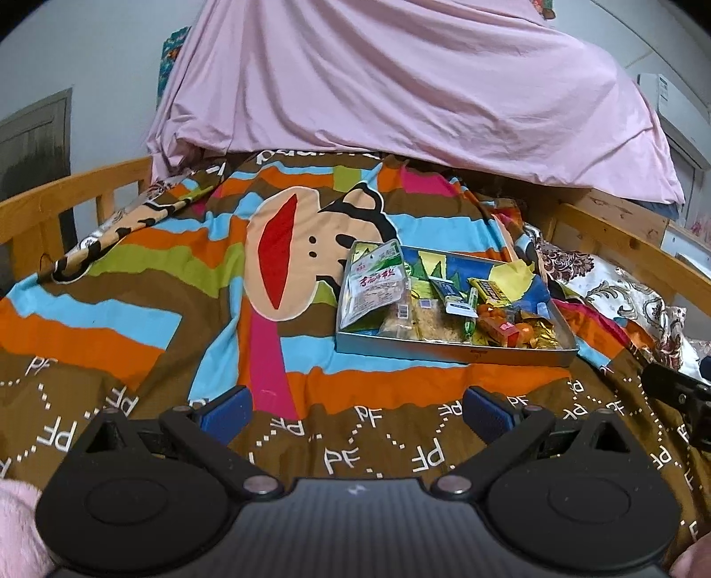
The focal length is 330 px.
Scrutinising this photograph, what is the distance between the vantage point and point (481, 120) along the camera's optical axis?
0.667 meters

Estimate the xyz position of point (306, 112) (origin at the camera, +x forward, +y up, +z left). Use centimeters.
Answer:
(72.8, 50.2, 13.0)

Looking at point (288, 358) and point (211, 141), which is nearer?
point (288, 358)

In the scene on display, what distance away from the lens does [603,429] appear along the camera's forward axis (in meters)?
0.072

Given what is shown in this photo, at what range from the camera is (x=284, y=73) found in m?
0.718

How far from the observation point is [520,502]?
49 mm

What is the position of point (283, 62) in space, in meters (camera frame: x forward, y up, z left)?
(0.711, 0.687, 0.207)

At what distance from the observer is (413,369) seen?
1.297ft

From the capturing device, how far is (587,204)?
2.209 ft

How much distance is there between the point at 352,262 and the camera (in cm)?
56.9

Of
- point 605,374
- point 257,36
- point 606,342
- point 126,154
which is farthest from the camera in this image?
point 126,154

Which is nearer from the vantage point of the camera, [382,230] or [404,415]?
[404,415]

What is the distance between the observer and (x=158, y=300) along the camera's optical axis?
1.099 ft

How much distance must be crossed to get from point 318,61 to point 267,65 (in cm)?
14.9

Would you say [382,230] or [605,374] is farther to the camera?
[382,230]

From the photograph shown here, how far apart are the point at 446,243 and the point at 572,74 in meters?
0.619

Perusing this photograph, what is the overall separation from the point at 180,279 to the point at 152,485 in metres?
0.389

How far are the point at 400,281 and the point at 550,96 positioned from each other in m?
0.672

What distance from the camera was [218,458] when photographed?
0.220 feet

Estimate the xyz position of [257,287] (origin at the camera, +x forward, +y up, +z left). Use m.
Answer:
(0.459, 0.031, 0.144)

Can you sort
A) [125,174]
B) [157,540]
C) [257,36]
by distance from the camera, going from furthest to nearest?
[257,36] > [125,174] > [157,540]

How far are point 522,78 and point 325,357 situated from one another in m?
0.817

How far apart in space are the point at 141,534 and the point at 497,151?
0.876m
